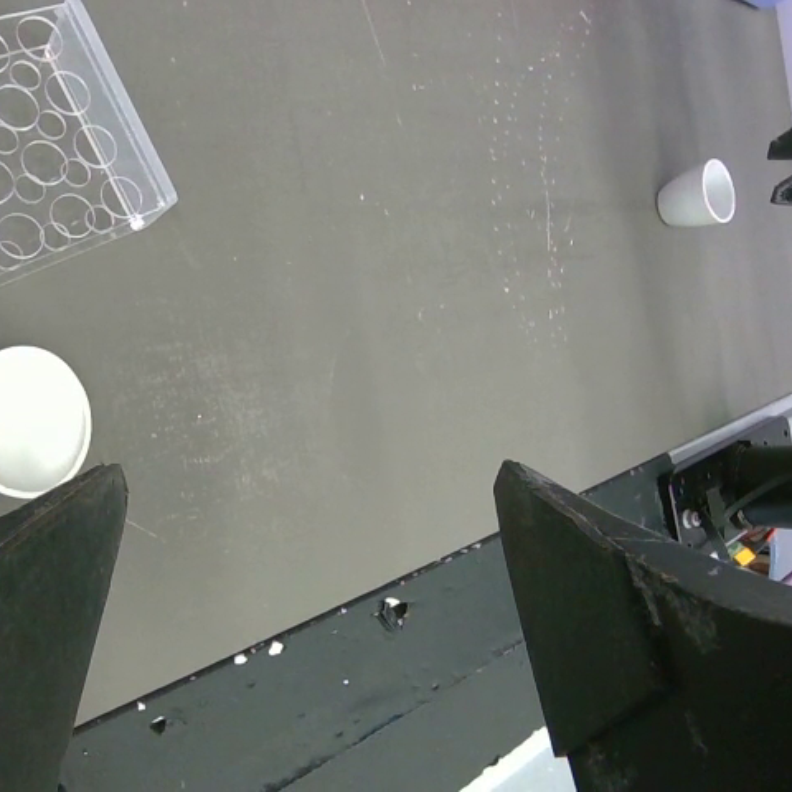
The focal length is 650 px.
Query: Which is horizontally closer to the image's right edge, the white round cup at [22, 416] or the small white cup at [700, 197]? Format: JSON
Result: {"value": "the small white cup"}
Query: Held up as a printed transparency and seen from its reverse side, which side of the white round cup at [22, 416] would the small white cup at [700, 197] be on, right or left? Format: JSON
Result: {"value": "left"}
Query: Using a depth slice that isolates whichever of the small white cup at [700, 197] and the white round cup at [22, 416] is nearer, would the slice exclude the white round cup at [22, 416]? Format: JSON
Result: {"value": "no"}
